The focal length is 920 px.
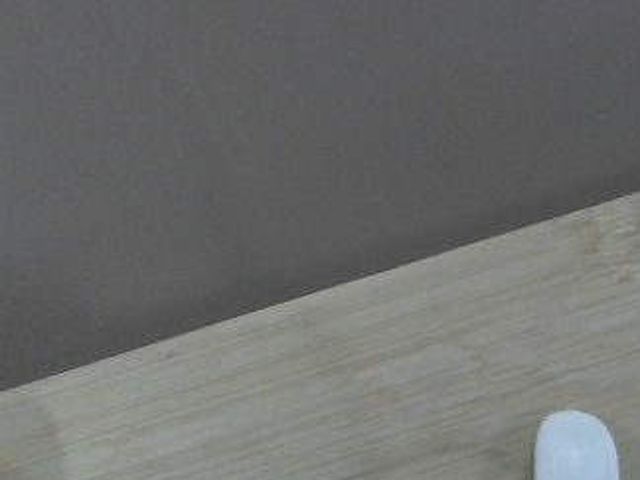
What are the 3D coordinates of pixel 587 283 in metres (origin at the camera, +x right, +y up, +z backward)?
(0.060, -0.010, -0.202)

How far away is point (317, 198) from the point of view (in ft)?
0.74

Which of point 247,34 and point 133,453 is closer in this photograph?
point 133,453

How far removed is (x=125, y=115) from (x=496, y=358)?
4.36 inches

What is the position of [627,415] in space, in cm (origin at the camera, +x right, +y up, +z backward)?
(6.7, -3.9, -19.8)

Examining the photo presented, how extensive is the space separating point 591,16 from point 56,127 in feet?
0.45

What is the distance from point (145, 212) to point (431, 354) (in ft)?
0.26

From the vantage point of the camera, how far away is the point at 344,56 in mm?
231

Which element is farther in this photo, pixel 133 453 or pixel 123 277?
pixel 123 277

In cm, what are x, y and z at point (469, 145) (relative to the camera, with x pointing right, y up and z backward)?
(3.7, 2.3, -22.4)

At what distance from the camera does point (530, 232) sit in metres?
0.20

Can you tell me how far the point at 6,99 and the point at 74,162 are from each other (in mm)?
25

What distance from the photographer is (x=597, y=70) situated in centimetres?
22.2

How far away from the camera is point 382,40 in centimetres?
23.0

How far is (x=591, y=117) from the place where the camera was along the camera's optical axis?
0.22 meters

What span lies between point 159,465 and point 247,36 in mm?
106

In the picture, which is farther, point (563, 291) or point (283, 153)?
point (283, 153)

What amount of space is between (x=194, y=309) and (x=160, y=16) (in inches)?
2.97

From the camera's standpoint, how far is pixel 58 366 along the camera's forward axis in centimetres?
23.0

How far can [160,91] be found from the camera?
236 mm

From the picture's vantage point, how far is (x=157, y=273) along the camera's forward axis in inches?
9.06
